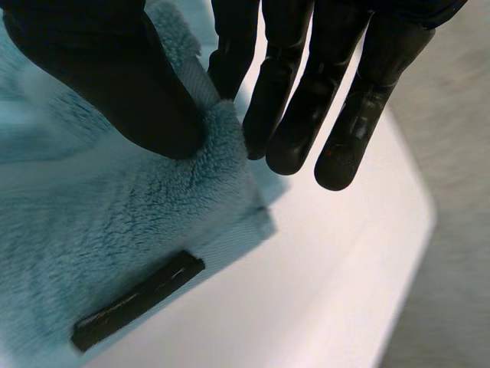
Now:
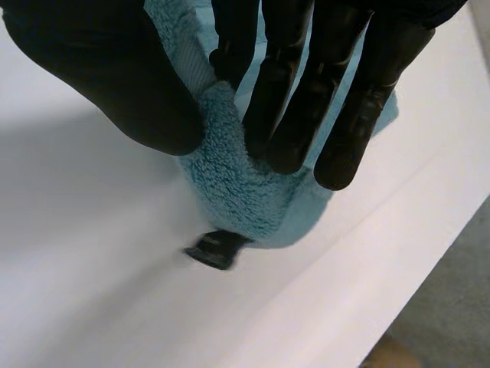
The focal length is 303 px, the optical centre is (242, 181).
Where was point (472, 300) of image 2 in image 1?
[430, 352]
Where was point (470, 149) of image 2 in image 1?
[400, 208]
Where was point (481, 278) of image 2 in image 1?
[435, 329]
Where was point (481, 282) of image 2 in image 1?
[435, 333]
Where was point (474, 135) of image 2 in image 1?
[401, 193]
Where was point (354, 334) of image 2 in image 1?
out of view
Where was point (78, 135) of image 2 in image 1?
out of view
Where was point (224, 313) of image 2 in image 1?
out of view
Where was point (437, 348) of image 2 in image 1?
out of view
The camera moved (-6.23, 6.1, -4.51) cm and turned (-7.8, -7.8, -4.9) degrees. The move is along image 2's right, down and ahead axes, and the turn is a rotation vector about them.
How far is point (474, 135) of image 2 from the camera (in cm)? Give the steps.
In image 1: (401, 193)
Lens distortion: small
With the camera's turn undone = (401, 193) rotated by (7.8, 7.8, 4.9) degrees = (458, 168)
Disparity in y = 168 - 135 = 33 px
Pixels from centre = 168 - 181 = -13 px
Depth = (focal length * move down - pixels from centre * move ahead) / disparity = (303 * 6.1 - (-13) * (-4.51)) / 33 = (1848.3 - 58.63) / 33 = 1789.67 / 33 = 54.2 cm
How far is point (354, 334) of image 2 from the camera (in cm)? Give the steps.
In image 1: out of view, so can't triangulate
Depth by eye ~ 32.6 cm
